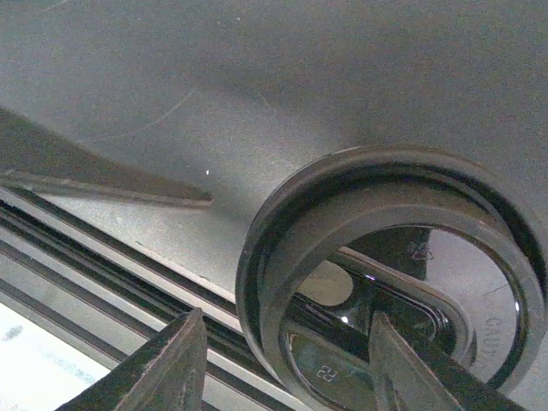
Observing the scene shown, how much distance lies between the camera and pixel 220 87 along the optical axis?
0.679ft

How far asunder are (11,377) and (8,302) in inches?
2.52

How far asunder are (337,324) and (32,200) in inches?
9.67

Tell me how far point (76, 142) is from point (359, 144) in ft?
0.599

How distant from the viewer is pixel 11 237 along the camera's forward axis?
25.8cm

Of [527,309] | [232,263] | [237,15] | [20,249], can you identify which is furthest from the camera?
[20,249]

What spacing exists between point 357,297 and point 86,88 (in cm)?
21.7

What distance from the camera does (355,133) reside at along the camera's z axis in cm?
19.3

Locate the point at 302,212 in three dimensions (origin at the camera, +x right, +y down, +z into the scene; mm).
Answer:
(8, 2, 106)

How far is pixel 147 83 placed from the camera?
21.8cm

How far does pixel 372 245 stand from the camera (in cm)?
9.4

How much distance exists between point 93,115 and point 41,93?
0.042 metres

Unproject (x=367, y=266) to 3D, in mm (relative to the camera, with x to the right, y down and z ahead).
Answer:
(25, 16, 97)

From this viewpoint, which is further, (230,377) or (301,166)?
(230,377)

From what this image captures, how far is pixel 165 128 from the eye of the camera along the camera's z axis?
8.64 inches

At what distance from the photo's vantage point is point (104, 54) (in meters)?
0.222

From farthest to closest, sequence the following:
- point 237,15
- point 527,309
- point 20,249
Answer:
1. point 20,249
2. point 237,15
3. point 527,309

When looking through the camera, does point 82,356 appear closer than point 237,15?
No

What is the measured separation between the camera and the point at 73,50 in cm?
22.7

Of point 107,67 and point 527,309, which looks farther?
point 107,67

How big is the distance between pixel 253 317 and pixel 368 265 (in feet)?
0.140

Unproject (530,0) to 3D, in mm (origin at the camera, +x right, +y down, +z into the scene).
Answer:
(119, -95, 164)

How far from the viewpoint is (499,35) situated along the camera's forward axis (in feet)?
0.555
